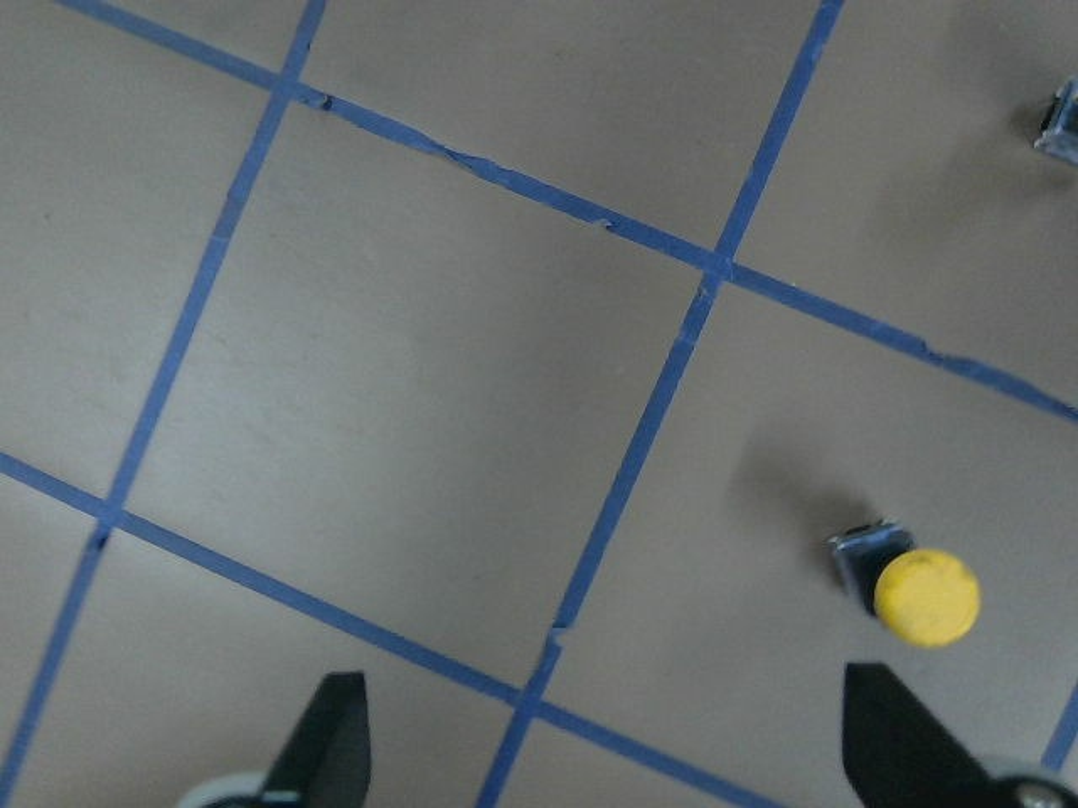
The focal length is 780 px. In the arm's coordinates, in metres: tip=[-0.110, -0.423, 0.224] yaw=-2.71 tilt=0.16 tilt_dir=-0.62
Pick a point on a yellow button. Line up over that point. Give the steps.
Yellow button: pixel (925, 595)
Where the gripper would land: (606, 543)
Offset right in the picture ~ 0.125 m
Offset up in the picture ~ -0.010 m
Picture right, in the arm's axes = (cos(yaw), sin(yaw)) = (cos(-2.71), sin(-2.71)) = (-0.908, -0.418)
Picture up, in the arm's axes = (-sin(yaw), cos(yaw)) = (0.418, -0.908)
Move = offset right * picture right + offset up * picture up = 0.125 * (-0.908, -0.418) + (-0.010) * (0.418, -0.908) = (-0.118, -0.043) m
Target = tip + move = (-0.110, -0.423) + (-0.118, -0.043) = (-0.228, -0.466) m
Distance to move = sqrt((-0.118)**2 + (-0.043)**2) = 0.126 m
Lined up already (within 0.02 m)? 0.126 >= 0.02, so no
